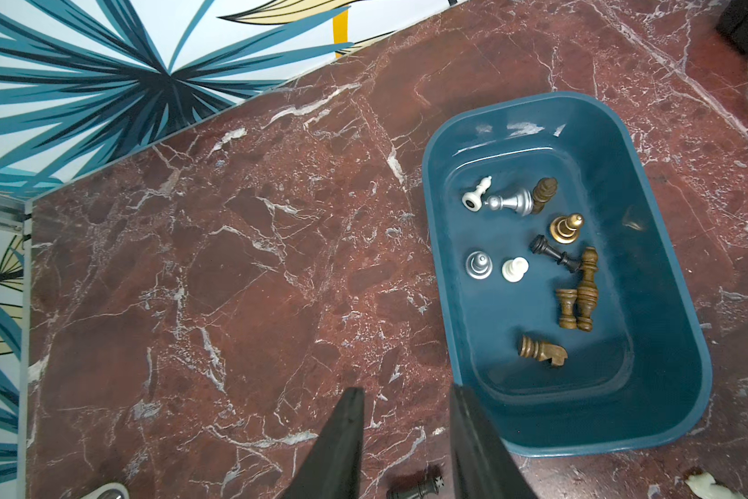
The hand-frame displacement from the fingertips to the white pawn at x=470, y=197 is 63 mm to the right, 20 mm down and 210 mm forward.
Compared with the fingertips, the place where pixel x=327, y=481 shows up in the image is lower.
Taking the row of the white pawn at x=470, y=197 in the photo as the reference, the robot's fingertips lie below it.
